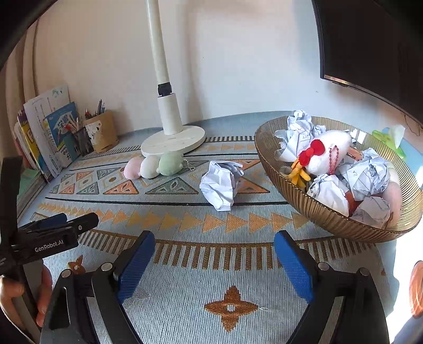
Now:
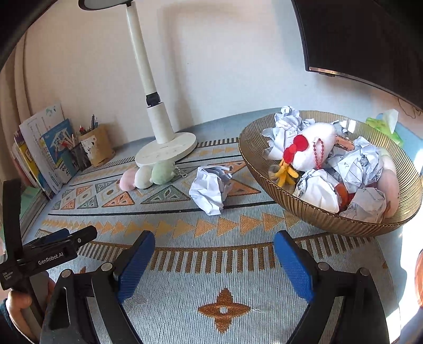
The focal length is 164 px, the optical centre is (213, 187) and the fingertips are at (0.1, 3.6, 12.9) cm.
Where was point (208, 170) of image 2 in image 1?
[221, 165]
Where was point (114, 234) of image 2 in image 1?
[115, 223]
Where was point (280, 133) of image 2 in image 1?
[294, 136]
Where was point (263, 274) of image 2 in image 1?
[271, 273]
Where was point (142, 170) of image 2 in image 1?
[149, 159]
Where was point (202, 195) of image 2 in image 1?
[213, 190]
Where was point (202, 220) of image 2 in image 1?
[210, 215]
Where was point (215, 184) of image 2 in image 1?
[227, 179]
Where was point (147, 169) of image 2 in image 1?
[154, 159]
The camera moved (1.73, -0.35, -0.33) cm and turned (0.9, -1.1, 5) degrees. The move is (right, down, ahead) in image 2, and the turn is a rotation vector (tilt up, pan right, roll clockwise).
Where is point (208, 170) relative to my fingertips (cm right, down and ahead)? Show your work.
Match in image 1: (221, 165)
Lens distortion: small
Corrected for the turn = (221, 165) rotated by (-0.9, 1.1, -5) degrees = (222, 167)
Shift in x = 222 - 208 = 14 px
Pixels from centre = 222 - 213 = 9 px
Depth = (focal length * move right - pixels from centre * move ahead) / shift = (164 * 1.73 - 9 * (-0.33)) / 14 = (283.72 - (-2.97)) / 14 = 286.69 / 14 = 20.5 cm
Right of the camera = (x - centre x) * depth / focal length = (208 - 213) * 20.5 / 164 = -0.6 cm
Down from the camera = (y - centre y) * depth / focal length = (170 - 187) * 20.5 / 164 = -2.1 cm
From the fingertips = (right, down, depth) - fingertips = (-0.6, -2.1, 20.5) - (0.1, 3.6, 12.9) = (-0.7, -5.7, 7.6) cm
Between the fingers? no
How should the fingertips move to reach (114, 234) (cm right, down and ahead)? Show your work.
Match in image 1: (115, 223)
Lens distortion: too large to triangulate
Depth by eye ≈ 20.4 cm
Right of the camera ≈ -14.8 cm
Down from the camera ≈ 6.9 cm
From the fingertips = (right, down, depth) - fingertips = (-14.8, 6.9, 20.4) - (0.1, 3.6, 12.9) = (-14.9, 3.3, 7.5) cm
Between the fingers? no
